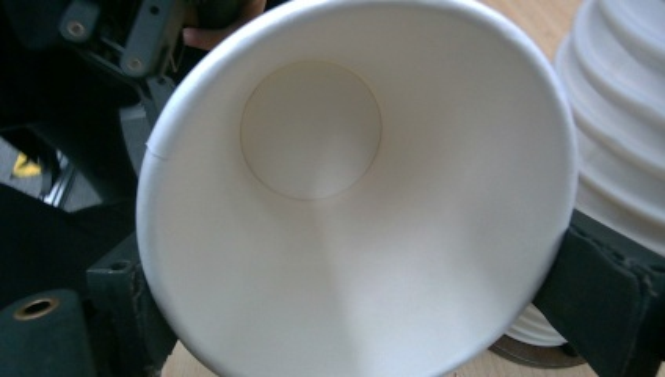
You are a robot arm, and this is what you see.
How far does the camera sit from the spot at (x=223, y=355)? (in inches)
2.7
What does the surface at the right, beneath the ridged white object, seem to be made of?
Wood, or something wood-like.
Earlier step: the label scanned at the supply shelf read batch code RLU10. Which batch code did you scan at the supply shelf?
RLU10
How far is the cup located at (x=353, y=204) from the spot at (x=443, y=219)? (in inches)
1.3
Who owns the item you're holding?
I can't tell from the photo.
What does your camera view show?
It looks down into an empty white cup held between dark gripper fingers, with a ridged white object beside it on a light wooden surface.
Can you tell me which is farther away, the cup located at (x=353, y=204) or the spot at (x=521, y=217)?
cup located at (x=353, y=204)
